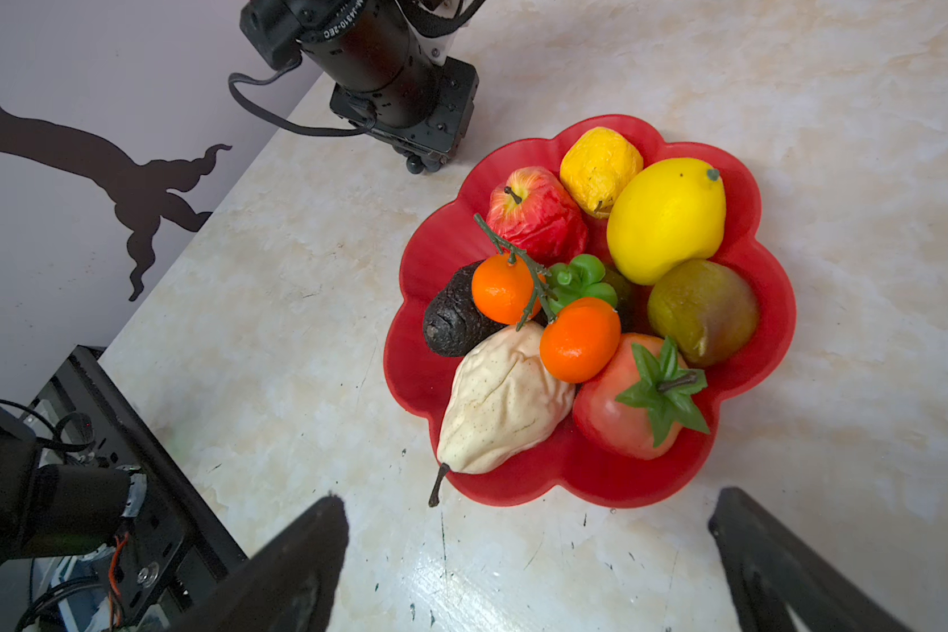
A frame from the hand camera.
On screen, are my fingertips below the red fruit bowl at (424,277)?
yes
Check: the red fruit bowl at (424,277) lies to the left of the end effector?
yes
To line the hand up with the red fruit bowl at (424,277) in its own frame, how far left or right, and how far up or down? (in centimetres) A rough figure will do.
left by 9 cm, then down by 3 cm
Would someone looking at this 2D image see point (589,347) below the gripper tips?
no
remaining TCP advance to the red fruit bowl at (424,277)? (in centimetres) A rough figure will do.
21 cm
